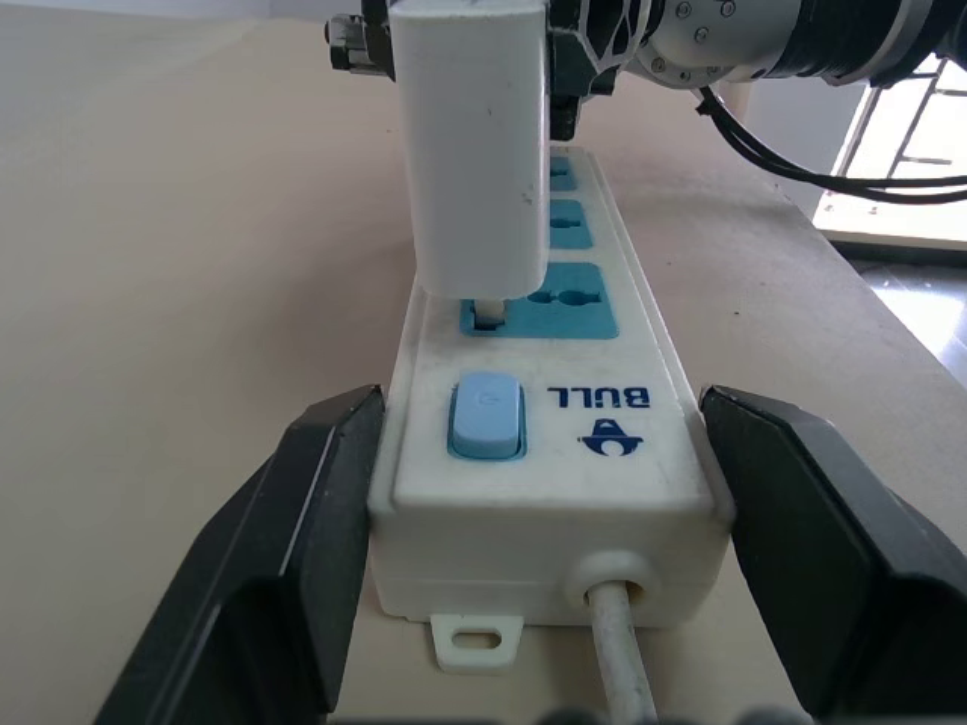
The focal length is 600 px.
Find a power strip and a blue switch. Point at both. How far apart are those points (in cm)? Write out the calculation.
Power strip: at (612, 491), depth ≈ 8.6 cm
Blue switch: at (488, 399), depth ≈ 9.8 cm
Offset in the image plane ≈ 2.2 cm
Depth offset = 9.8 - 8.6 = 1.2 cm
Distance = √(offset in the image plane² + depth offset²) = √(2.2² + 1.2²) = 2.5 cm
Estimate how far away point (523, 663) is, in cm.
10.1
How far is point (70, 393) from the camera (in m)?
0.140
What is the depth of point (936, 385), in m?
0.168
